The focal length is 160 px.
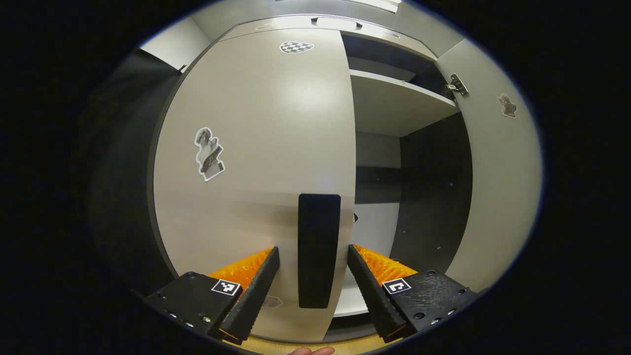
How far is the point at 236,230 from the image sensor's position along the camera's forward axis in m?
0.131

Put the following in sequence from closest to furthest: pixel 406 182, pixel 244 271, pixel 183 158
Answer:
pixel 244 271
pixel 183 158
pixel 406 182

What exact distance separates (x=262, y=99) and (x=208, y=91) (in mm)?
84

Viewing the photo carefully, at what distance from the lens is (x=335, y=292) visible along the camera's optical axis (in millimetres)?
129

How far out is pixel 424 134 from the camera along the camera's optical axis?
312mm

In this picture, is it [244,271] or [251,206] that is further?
[251,206]

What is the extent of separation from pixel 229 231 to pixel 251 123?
0.121 meters

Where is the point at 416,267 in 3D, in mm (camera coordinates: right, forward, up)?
(272, 294, -266)

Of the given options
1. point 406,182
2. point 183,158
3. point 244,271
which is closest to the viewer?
point 244,271

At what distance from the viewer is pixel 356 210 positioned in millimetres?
440

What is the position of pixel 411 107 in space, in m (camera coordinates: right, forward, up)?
(0.182, 0.225, 0.154)

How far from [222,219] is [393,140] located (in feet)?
1.632

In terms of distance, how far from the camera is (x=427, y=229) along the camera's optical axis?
29.5cm

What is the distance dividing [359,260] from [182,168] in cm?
20.1

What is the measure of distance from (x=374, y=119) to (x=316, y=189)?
0.898 feet

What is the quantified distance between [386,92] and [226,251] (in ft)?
1.060

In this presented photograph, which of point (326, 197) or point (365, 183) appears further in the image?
point (365, 183)

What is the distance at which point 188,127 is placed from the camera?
128 millimetres

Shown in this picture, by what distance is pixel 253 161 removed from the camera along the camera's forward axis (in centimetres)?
13.4

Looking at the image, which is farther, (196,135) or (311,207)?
(196,135)

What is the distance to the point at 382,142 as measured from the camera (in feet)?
1.451

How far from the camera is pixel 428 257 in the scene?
26.3 centimetres

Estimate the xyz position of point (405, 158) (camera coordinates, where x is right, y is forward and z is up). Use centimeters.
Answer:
(27.3, 41.3, 7.3)
